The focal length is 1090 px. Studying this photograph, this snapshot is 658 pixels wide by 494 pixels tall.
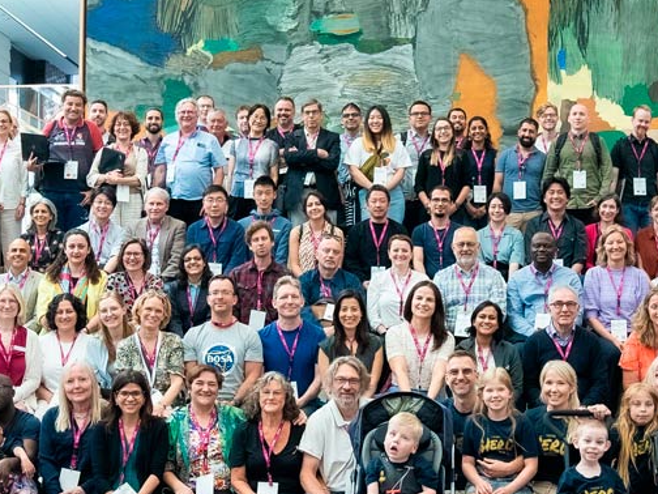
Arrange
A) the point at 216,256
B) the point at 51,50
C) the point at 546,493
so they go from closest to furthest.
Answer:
the point at 546,493
the point at 216,256
the point at 51,50

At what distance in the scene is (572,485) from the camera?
5282mm

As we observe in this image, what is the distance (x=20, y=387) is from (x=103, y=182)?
2.72m

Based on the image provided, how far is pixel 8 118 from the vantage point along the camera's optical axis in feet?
30.5

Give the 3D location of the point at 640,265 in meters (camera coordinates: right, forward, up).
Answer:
(2.45, 8.52, -0.15)

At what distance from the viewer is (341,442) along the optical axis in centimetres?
590

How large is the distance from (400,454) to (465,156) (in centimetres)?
426

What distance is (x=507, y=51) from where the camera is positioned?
11.7m

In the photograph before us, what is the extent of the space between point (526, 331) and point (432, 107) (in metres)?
4.63

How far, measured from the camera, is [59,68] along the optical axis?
76.8ft

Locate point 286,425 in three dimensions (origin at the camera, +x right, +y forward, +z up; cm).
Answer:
(-23, 602, -98)

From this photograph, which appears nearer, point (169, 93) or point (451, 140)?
point (451, 140)

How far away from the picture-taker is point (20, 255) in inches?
309

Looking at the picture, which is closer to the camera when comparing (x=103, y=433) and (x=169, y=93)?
(x=103, y=433)

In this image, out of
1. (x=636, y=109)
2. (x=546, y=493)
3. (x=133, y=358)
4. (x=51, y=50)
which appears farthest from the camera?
(x=51, y=50)

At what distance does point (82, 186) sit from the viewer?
9.38 metres

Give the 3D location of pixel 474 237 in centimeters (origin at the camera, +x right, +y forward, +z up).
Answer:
(101, 755, 7)

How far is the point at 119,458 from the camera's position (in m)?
5.95

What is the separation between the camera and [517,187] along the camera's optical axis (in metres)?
9.27

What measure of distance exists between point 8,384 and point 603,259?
13.6 feet

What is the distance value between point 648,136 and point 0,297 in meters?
6.37

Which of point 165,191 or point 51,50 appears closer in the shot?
point 165,191

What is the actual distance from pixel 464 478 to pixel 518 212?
345 centimetres
